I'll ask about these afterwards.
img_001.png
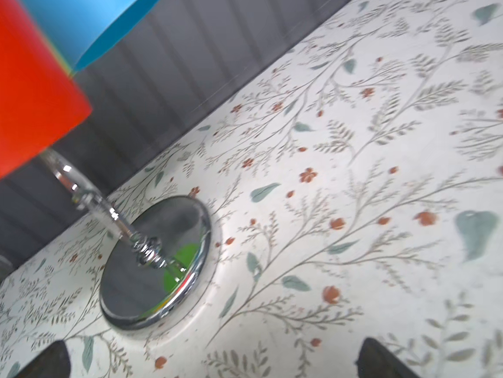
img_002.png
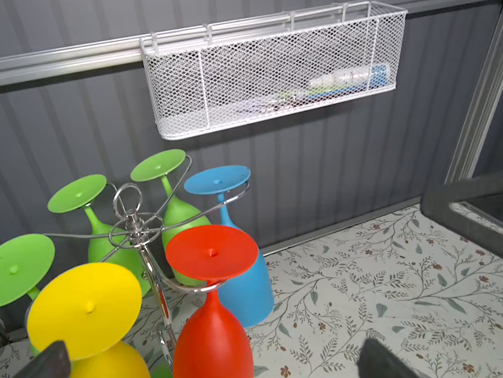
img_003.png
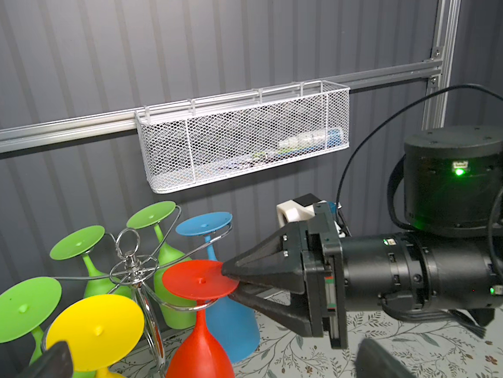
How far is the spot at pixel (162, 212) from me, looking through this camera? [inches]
around 16.4 inches
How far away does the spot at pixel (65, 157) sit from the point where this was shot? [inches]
around 19.0 inches
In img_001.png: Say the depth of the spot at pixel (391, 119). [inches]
around 10.9 inches
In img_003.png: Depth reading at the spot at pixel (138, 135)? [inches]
around 20.9 inches
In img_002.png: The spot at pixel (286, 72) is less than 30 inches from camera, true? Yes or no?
yes
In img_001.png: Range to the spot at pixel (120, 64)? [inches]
around 16.7 inches
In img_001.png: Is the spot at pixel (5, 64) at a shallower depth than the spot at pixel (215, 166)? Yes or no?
yes
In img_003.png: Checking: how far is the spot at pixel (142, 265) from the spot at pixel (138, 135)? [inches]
around 11.0 inches
